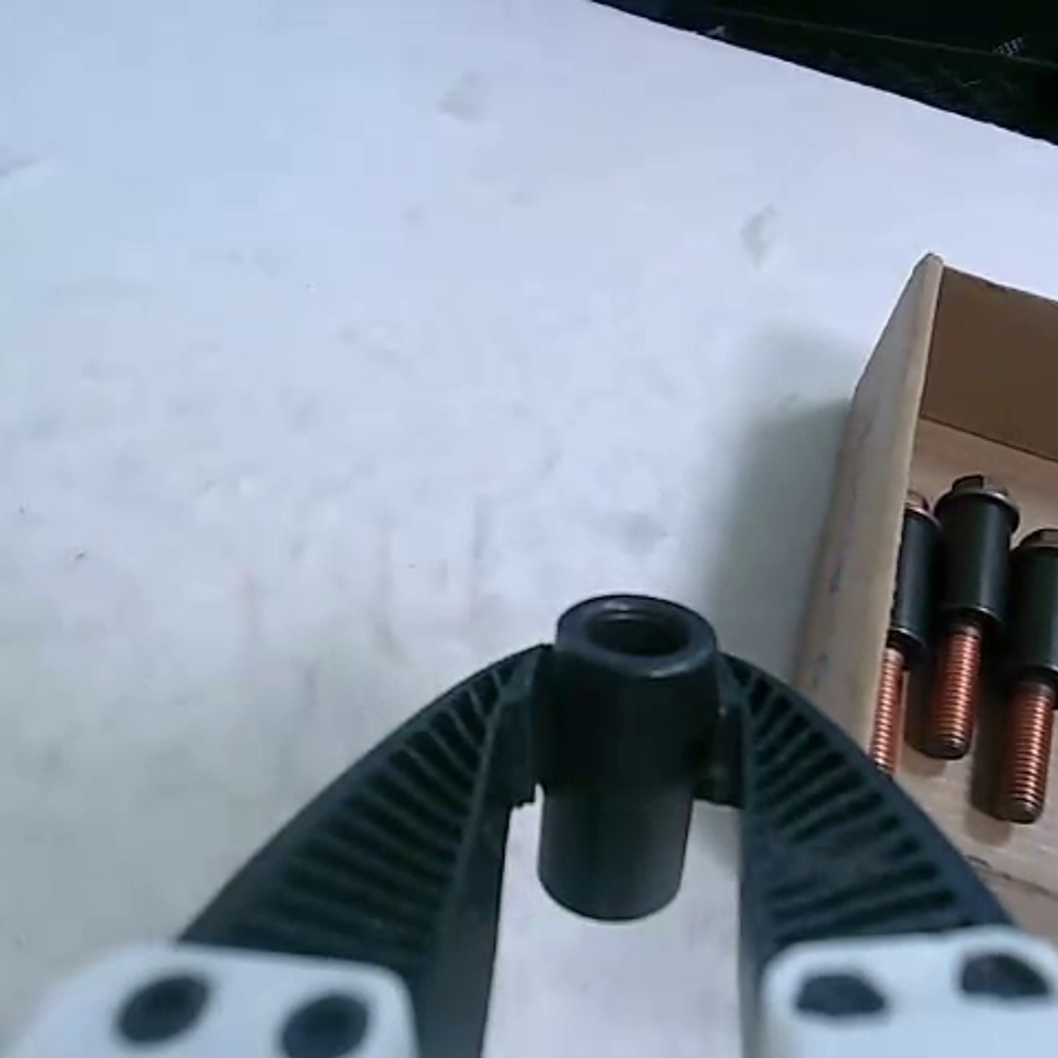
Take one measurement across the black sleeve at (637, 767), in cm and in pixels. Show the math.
Physical size ≈ 4.3 cm
Endpoints: (637, 596), (637, 918)
Apparent size = 918 - 596 = 322 px
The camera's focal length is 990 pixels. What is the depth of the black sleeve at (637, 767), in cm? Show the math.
Depth = focal length · physical size / apparent size = 990 · 4.3 / 322 = 13.2 cm
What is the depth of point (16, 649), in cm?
19.5
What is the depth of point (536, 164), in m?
0.34
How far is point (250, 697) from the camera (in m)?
0.20
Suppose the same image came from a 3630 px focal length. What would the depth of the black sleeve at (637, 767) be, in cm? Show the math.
Depth = focal length · physical size / apparent size = 3630 · 4.3 / 322 = 48.5 cm
